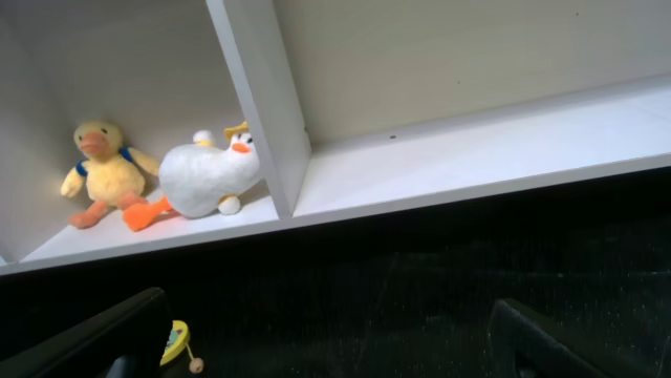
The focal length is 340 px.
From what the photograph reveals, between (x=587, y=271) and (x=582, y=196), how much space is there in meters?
0.122

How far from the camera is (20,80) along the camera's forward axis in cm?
39.4

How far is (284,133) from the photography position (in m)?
0.353

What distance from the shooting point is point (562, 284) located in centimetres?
29.6

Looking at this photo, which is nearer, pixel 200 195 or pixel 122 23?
pixel 200 195

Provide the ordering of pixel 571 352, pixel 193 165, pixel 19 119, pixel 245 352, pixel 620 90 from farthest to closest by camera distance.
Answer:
pixel 620 90
pixel 19 119
pixel 193 165
pixel 245 352
pixel 571 352

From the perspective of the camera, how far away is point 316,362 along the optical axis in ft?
0.928

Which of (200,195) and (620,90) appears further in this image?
(620,90)

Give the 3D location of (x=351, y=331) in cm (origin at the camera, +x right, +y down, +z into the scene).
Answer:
(1.6, 12.2, 30.2)

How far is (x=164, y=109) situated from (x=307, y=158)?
0.644 ft

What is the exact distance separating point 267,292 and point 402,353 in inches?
6.29

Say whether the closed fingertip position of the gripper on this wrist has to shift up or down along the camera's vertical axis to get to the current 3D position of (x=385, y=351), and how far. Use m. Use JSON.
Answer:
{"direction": "down", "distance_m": 0.099}

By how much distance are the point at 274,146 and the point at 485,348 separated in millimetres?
238

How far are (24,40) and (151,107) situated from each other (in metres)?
0.152

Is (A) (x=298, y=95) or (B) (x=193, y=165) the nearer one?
(B) (x=193, y=165)

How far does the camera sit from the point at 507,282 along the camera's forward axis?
1.015ft

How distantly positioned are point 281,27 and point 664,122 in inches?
16.33

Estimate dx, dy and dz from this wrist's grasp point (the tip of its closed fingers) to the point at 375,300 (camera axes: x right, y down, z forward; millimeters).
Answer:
(40, 72, 227)

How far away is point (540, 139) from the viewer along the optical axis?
1.165 ft

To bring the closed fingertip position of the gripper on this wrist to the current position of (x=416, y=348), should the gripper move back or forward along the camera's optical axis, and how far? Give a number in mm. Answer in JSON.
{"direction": "forward", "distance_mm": 175}

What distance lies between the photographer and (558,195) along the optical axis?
39.8 centimetres

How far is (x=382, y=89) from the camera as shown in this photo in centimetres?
45.8

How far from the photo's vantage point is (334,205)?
32.4 cm

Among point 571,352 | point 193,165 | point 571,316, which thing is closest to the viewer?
point 571,352

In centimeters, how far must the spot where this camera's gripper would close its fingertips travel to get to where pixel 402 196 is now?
22.2

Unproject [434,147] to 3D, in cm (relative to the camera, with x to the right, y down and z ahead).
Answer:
(11.5, -5.1, 39.3)

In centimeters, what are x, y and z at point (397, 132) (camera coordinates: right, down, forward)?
(8.7, -8.0, 46.6)
